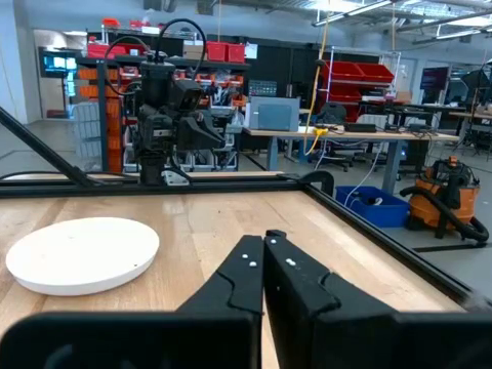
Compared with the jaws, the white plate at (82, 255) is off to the left.
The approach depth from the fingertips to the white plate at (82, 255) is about 30.3 cm.
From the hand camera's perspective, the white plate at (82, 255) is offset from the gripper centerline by 20.0 cm down.
